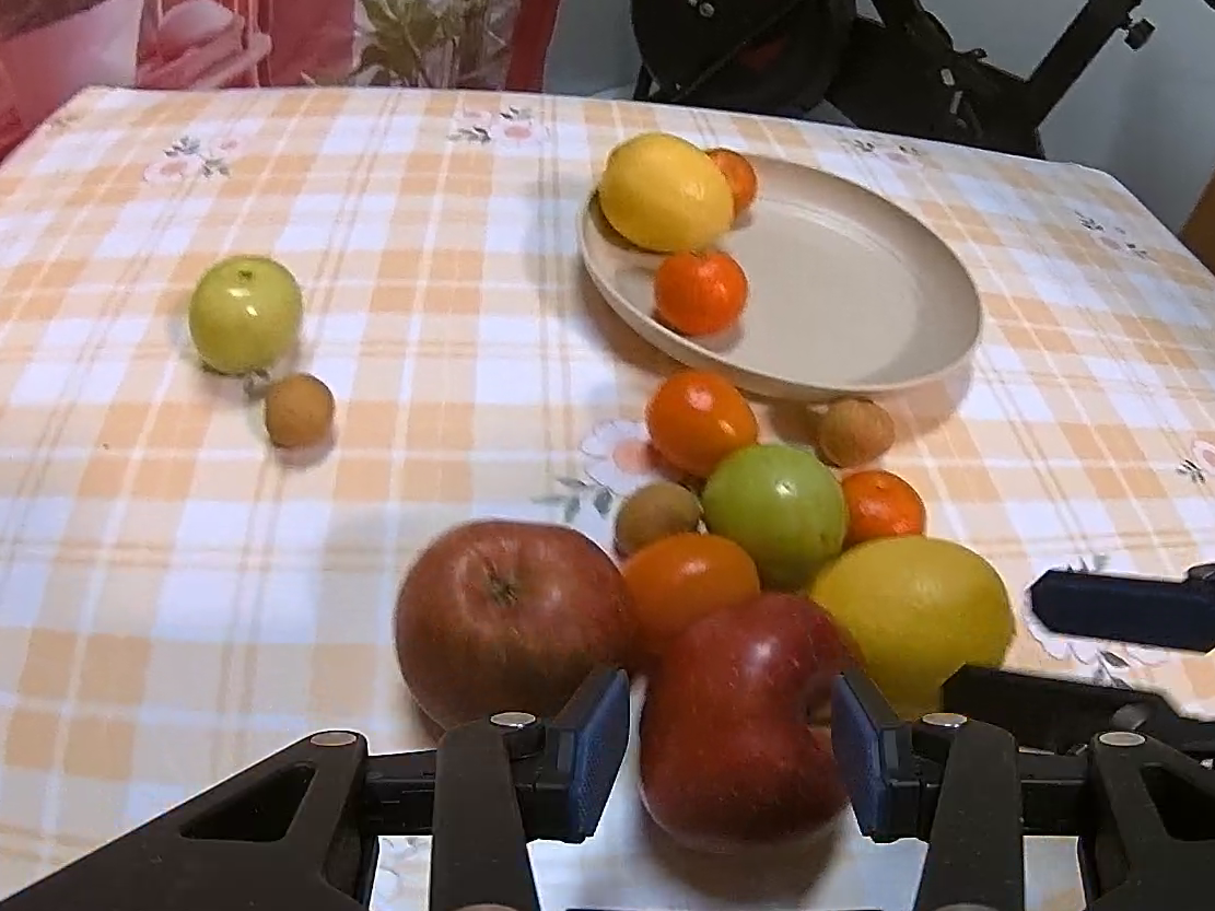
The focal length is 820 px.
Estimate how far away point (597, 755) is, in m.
0.115
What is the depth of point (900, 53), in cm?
120.2
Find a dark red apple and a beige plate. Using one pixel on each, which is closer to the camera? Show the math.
Dark red apple: pixel (739, 725), depth ≈ 17.7 cm
Beige plate: pixel (854, 299), depth ≈ 39.8 cm
Compare the depths: 17.7 < 39.8
Answer: dark red apple
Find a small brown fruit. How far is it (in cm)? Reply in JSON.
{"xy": [299, 410], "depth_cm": 25.7}
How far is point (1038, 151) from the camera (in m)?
1.216
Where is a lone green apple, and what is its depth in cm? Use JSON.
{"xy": [244, 315], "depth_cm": 26.0}
